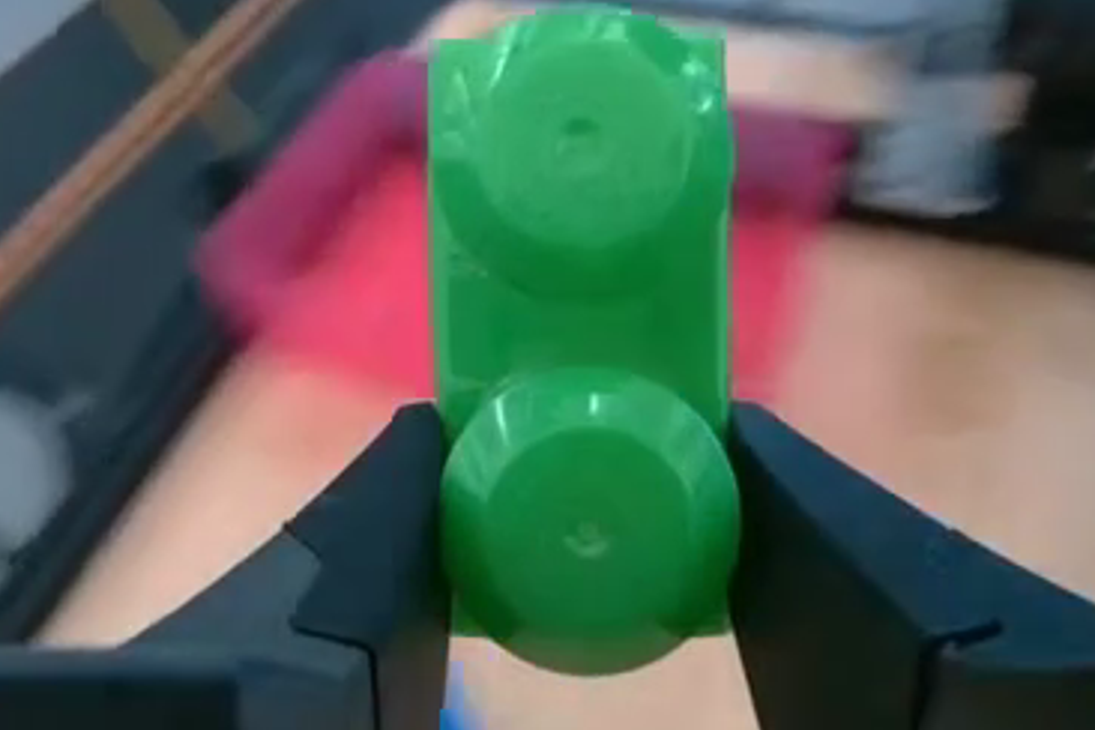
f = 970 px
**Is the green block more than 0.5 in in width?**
Yes

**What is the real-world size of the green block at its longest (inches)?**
2.3 in

